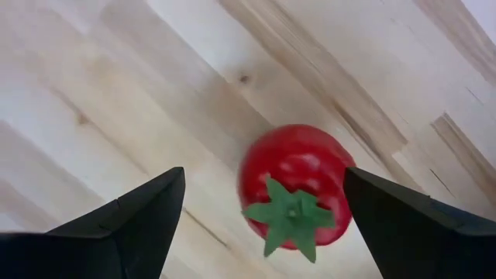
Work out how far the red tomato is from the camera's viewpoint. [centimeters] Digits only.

12.8

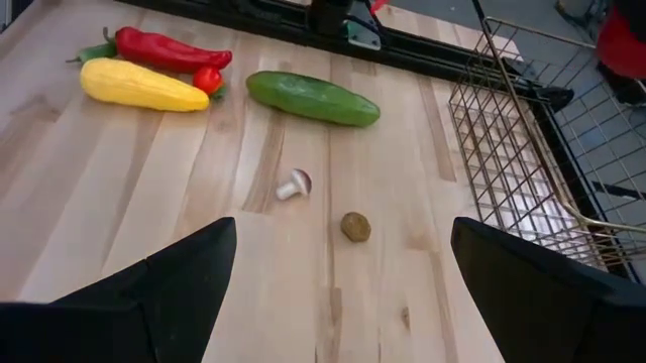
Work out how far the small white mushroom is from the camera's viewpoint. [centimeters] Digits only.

33.2

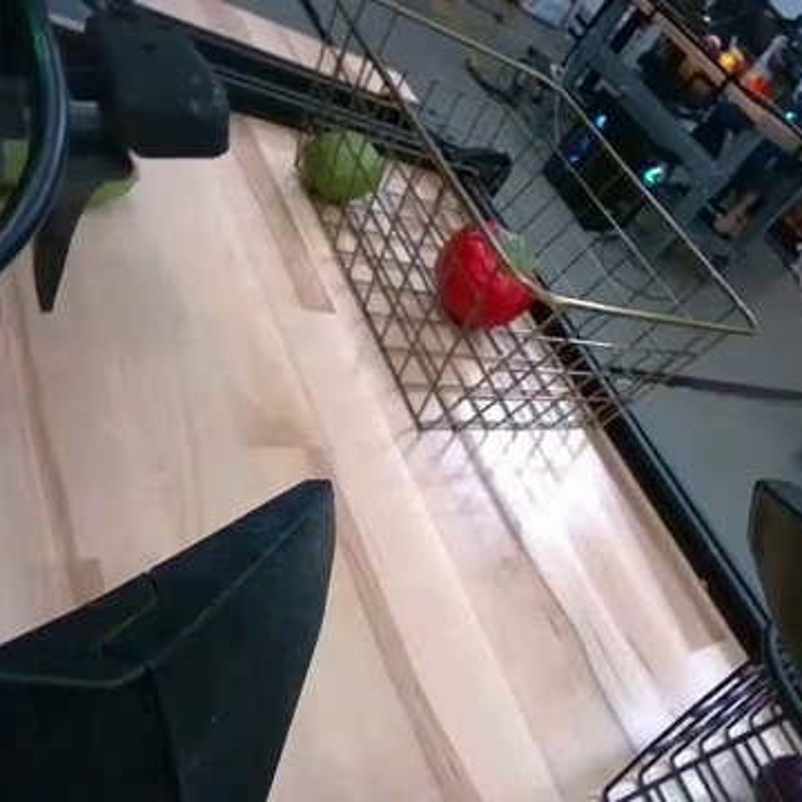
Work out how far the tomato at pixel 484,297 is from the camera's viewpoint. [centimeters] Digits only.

46.3

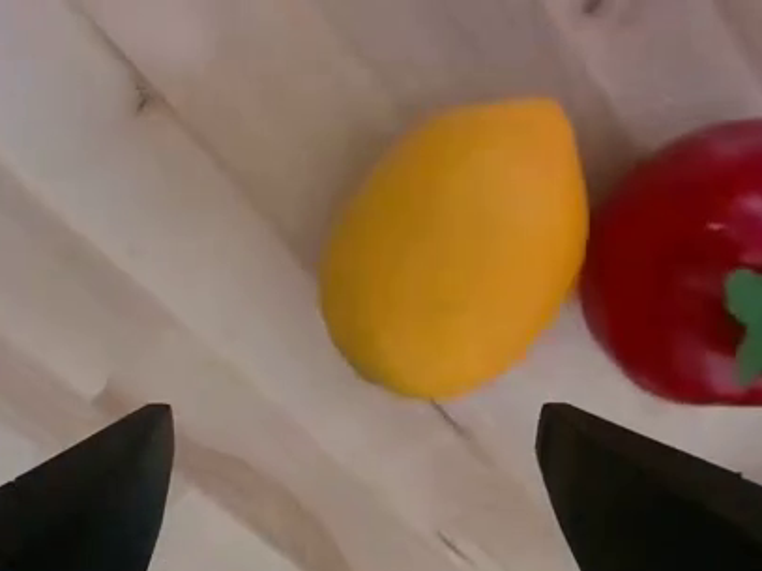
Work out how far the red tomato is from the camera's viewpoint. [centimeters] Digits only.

13.4

